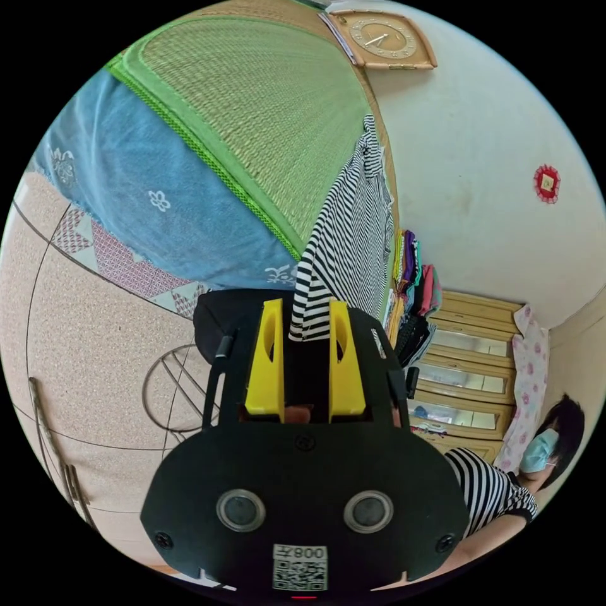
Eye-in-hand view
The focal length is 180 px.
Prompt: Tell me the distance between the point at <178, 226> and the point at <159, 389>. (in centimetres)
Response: 58.0

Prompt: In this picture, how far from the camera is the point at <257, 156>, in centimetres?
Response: 9.0

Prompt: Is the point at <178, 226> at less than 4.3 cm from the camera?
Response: No.

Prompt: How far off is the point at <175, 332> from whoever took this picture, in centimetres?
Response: 44.8

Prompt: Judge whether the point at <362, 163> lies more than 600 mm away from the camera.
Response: No.

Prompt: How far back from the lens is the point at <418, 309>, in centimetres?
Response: 116.0

